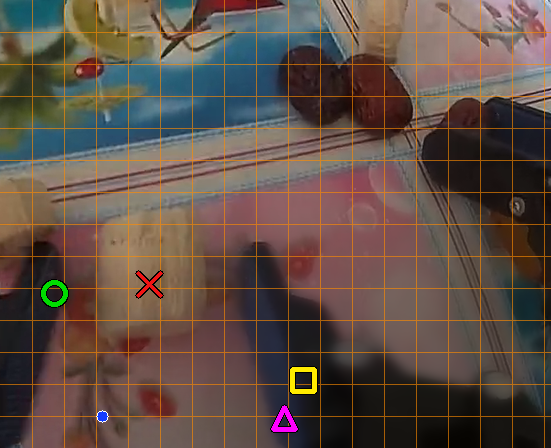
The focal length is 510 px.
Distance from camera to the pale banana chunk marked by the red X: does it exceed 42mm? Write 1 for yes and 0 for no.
1
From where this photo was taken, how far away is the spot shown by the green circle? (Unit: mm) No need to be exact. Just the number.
106
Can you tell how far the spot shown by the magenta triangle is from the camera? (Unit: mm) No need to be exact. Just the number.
85
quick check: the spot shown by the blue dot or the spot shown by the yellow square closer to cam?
spot shown by the yellow square
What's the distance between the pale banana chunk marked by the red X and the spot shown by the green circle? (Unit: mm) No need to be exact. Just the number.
23
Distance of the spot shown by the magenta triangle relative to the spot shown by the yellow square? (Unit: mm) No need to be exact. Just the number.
8
